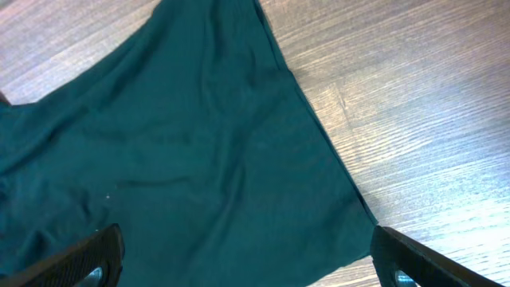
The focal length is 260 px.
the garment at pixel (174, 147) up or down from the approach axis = Down.
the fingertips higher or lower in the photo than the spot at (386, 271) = Higher.
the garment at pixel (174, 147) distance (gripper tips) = 25.2 centimetres.
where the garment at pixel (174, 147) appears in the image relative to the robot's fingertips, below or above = Above.
